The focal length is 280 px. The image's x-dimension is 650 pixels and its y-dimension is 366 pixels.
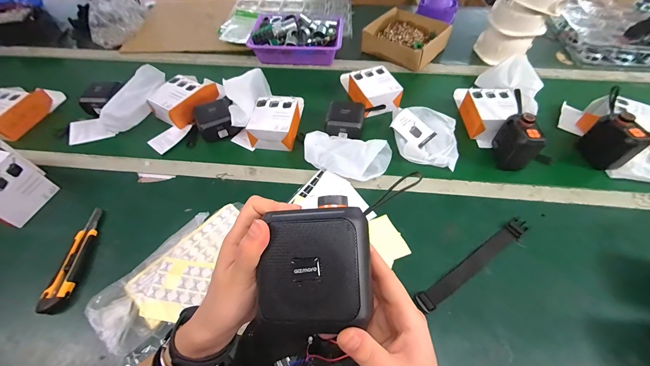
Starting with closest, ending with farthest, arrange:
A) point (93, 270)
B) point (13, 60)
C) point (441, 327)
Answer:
point (441, 327) → point (93, 270) → point (13, 60)

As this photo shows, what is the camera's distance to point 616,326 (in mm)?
413

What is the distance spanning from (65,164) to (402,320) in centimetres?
84.2

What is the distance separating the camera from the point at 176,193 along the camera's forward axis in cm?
58.0

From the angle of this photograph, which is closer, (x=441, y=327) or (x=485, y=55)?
(x=441, y=327)

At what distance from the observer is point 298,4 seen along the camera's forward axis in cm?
108.2

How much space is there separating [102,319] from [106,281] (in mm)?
74

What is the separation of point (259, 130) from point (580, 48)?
101.1cm

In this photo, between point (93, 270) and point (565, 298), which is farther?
point (93, 270)

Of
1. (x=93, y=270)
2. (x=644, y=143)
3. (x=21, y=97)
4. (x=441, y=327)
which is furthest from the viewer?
(x=21, y=97)

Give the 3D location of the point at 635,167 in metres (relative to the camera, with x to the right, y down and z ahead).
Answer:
(0.644, -0.032, 0.571)

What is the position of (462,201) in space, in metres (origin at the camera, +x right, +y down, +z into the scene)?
(0.276, 0.037, 0.552)

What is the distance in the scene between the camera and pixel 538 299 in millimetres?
444

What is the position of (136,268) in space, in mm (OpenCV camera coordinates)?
(-326, 148, 476)

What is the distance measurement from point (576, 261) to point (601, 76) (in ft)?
2.079

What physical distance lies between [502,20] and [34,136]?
1.292 meters

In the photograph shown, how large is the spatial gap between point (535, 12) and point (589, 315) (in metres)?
0.729

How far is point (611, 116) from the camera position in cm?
57.0

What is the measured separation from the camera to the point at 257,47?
2.684 ft

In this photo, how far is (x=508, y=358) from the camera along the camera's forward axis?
0.396 m

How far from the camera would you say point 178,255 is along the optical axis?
497 mm

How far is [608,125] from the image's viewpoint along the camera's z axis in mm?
578
